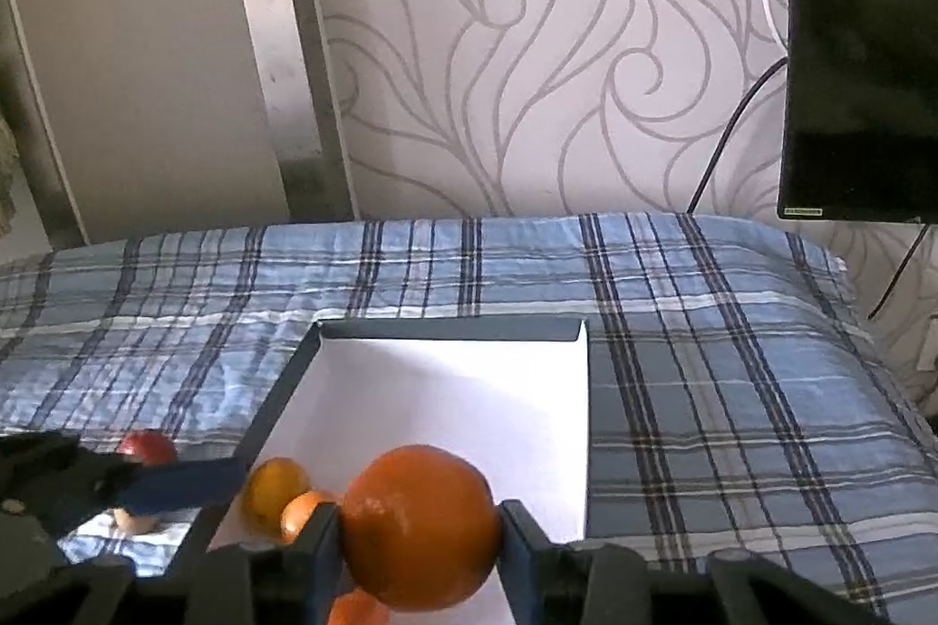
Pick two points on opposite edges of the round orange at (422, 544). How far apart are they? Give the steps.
True size ~ 3.3 cm
Edge pixels: (413, 446), (428, 610)
Size in pixels = sqrt((428 - 413)**2 + (610 - 446)**2) = 165 px
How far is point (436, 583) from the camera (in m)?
0.121
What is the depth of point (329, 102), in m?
0.658
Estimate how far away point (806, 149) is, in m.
0.539
